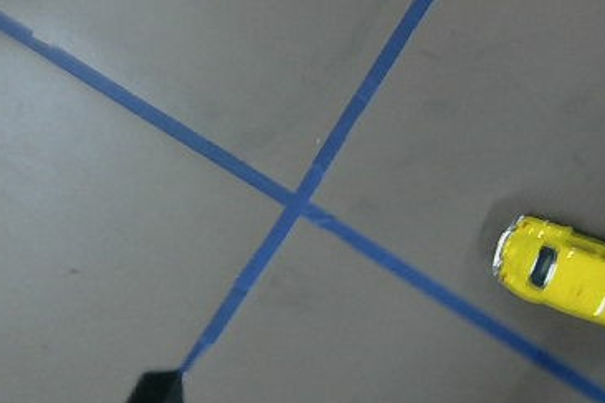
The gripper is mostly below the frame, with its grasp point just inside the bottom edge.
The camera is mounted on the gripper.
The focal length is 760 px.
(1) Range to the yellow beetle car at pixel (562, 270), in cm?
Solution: Around 43.9 cm
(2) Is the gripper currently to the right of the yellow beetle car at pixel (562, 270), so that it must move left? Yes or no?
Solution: No
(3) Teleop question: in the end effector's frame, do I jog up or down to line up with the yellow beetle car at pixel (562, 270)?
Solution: Down
